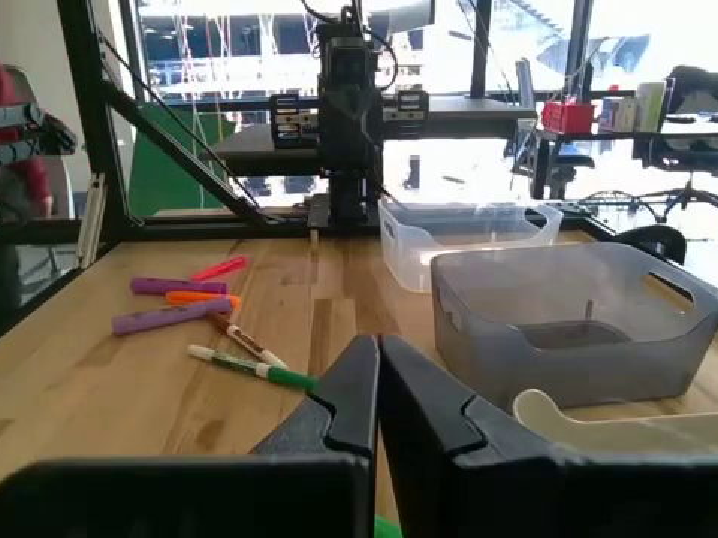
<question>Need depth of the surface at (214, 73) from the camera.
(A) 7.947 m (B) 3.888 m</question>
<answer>B</answer>
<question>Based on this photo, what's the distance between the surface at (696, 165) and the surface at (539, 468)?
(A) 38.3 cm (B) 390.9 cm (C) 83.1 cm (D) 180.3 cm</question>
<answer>B</answer>
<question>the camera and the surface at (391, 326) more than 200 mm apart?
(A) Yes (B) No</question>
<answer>A</answer>
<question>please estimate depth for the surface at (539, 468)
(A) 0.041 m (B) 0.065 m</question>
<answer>A</answer>
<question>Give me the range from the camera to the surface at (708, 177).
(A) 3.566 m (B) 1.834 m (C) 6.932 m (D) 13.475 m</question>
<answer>A</answer>
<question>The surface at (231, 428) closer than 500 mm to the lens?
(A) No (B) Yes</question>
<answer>B</answer>
